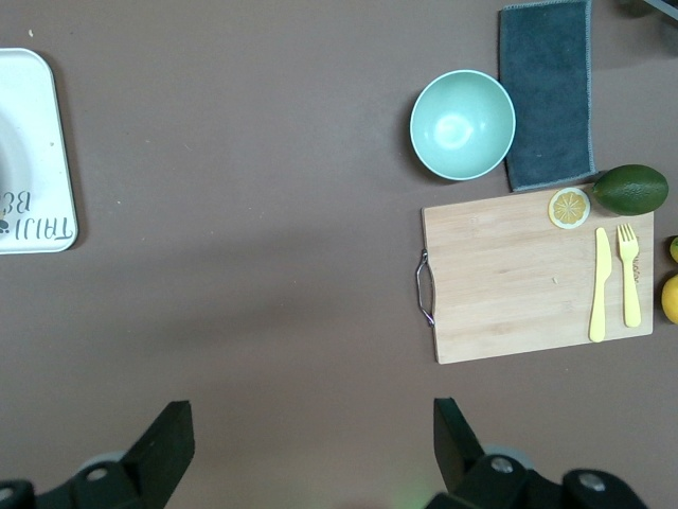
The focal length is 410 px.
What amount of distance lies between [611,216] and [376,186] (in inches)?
13.23

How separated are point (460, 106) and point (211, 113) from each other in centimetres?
33.3

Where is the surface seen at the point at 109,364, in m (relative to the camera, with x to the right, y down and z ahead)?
(-0.348, 0.162, 0.611)

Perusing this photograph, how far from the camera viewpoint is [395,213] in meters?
0.580

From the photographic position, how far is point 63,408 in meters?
0.621

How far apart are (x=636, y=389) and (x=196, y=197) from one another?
2.382 feet

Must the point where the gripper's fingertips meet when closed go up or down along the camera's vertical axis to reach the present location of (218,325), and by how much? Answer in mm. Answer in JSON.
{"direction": "down", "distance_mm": 42}

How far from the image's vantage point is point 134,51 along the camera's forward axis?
53.4 cm

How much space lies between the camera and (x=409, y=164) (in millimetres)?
568

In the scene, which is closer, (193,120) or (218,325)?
(193,120)

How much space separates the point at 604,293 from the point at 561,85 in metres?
0.302

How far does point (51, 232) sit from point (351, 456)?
0.554 meters

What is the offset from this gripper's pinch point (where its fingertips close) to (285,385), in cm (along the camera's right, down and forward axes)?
(-7.4, 13.7, 45.9)

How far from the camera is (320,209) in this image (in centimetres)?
57.6

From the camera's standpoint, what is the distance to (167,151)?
557mm

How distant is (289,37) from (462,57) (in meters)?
0.231

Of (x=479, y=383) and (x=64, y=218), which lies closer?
(x=64, y=218)

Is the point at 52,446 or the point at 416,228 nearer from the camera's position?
the point at 416,228

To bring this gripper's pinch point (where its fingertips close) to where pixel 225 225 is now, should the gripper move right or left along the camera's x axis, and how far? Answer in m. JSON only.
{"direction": "left", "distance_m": 0.153}

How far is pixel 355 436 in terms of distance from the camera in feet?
2.098

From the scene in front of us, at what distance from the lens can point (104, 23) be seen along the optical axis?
52.7cm

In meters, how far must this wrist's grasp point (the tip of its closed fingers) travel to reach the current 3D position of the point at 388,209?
0.440

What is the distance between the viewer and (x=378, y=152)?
56.4 centimetres

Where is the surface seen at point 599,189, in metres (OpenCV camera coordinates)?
(0.336, -0.087, 0.530)

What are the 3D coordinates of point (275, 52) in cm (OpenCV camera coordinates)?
(-8.6, -26.8, 53.7)
